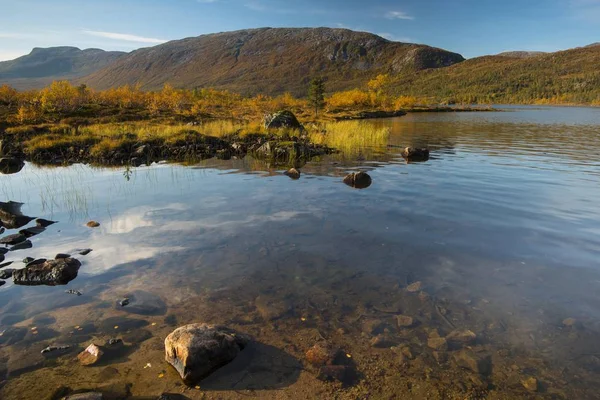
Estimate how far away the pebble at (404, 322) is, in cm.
609.4
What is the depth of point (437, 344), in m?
5.525
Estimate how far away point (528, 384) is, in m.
4.719
